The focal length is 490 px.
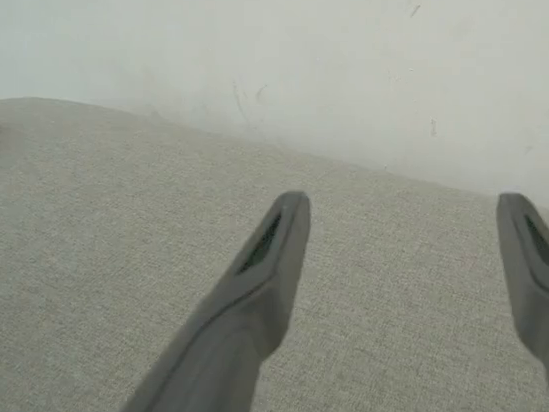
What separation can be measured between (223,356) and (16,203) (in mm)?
402

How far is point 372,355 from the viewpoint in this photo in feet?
0.863

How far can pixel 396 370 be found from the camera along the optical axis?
9.92 inches

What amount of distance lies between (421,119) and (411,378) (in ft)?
1.130

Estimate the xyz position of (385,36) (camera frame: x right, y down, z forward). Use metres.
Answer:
(0.112, -0.178, 0.494)

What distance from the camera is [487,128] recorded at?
48.0cm

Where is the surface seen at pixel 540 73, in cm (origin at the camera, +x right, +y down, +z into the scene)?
(24.9, -12.7, 41.8)

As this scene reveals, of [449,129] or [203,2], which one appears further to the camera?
[203,2]

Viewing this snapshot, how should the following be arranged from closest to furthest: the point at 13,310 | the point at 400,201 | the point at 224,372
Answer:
the point at 224,372 < the point at 13,310 < the point at 400,201

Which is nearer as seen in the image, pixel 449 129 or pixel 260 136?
pixel 449 129

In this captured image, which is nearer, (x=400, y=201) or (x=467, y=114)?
(x=400, y=201)

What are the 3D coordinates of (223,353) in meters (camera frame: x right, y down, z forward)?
(-0.007, 0.022, 0.079)

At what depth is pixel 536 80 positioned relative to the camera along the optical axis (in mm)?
424

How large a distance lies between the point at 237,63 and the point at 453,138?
11.24 inches

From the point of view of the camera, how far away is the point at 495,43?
429mm

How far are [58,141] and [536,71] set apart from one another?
46.8 cm

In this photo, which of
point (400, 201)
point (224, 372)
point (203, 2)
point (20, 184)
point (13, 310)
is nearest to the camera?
point (224, 372)

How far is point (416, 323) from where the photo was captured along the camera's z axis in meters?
0.276

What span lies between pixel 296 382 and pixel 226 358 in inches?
7.48

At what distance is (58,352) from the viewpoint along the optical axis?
0.298m

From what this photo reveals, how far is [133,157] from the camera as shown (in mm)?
493

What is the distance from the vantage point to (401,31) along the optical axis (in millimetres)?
480

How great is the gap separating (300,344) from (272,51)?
0.407 meters
